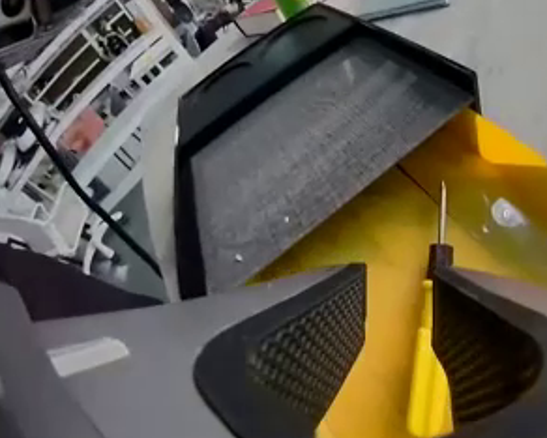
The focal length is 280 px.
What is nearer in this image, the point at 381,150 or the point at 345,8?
the point at 381,150

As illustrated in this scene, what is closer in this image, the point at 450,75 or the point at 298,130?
the point at 450,75

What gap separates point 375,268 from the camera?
182 mm

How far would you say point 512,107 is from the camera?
5.93 inches

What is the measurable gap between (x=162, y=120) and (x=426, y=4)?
1.681ft

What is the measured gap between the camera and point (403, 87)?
156mm

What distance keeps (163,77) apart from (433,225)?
3.27 metres

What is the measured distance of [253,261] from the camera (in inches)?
7.04

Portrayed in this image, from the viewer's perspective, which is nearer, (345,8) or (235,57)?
(235,57)

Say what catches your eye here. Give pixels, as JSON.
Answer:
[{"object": "screwdriver", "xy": [429, 369]}]

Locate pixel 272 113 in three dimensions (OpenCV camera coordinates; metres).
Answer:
(-0.004, -0.085, 0.231)

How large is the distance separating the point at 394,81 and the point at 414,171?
68mm

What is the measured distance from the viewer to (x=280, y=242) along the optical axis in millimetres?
171

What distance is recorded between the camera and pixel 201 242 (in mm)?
218

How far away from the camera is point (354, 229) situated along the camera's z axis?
202mm

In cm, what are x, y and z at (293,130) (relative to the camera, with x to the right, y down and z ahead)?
(1.2, -6.4, 20.5)

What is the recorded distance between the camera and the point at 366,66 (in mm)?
186

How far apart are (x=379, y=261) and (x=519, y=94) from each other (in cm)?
17.5
